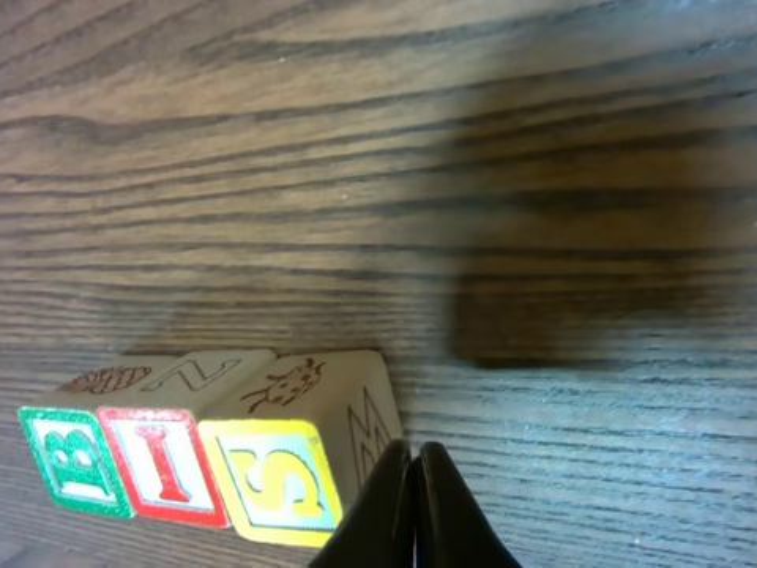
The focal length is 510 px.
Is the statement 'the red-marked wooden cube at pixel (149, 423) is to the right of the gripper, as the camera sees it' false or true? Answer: False.
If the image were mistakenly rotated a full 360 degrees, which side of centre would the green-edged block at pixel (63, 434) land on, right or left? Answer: Left.
